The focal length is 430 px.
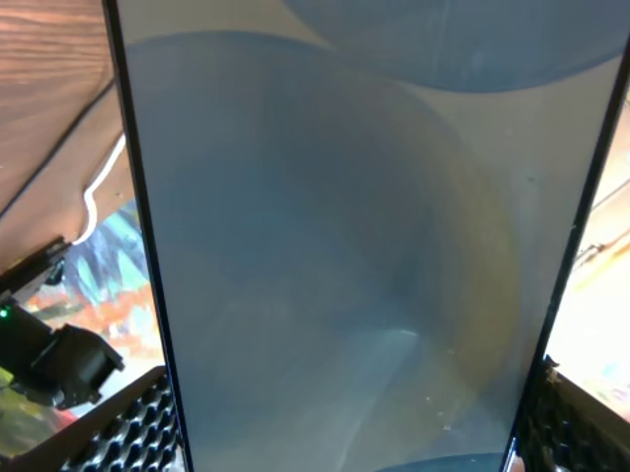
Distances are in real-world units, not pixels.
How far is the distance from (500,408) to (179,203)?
0.075 meters

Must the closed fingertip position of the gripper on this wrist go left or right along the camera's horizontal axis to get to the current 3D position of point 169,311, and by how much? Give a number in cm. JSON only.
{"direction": "left", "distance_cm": 3.0}

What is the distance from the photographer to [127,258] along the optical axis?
3.587 ft

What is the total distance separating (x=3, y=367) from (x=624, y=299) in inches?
47.70

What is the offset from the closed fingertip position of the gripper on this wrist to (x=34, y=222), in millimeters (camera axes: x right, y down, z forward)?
(-316, -49, 391)

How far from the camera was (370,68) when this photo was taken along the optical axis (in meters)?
0.062

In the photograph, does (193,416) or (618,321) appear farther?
(618,321)

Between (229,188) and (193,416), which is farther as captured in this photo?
(193,416)

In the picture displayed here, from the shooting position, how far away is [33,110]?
1.046 feet

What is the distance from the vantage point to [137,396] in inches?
3.02

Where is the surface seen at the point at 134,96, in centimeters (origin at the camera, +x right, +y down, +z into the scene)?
(-2.7, -2.1, 6.4)

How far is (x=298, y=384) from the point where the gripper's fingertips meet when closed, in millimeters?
12

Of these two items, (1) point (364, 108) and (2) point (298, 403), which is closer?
(1) point (364, 108)

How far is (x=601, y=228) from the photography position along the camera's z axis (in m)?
0.942

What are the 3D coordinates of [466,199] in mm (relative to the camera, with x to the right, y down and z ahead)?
(25, -6, 69)

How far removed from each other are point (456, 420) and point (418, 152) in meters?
0.058

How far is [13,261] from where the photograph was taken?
51.9 cm

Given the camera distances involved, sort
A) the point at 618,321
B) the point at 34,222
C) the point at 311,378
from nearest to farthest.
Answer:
the point at 311,378, the point at 34,222, the point at 618,321

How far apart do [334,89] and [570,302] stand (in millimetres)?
1169

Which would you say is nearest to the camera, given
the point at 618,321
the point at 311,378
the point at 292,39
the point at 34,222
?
the point at 292,39

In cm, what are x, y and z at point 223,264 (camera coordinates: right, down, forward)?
(-1.6, 0.5, 7.5)

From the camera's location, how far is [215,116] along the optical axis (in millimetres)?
65

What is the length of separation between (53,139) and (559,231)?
16.52 inches

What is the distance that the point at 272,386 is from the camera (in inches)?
3.38

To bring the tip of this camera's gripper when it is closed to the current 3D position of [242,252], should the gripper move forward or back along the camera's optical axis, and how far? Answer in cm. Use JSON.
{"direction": "back", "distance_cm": 2.1}

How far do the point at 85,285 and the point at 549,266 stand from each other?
4.137ft

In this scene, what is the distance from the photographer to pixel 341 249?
0.242 ft
